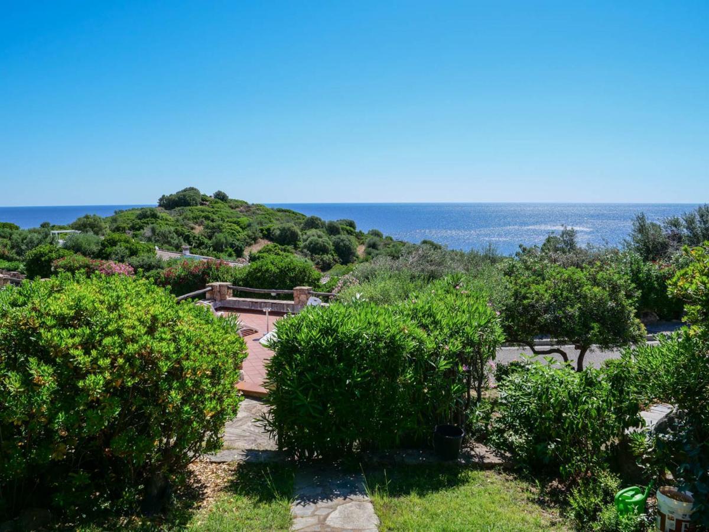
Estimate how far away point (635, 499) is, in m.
3.293
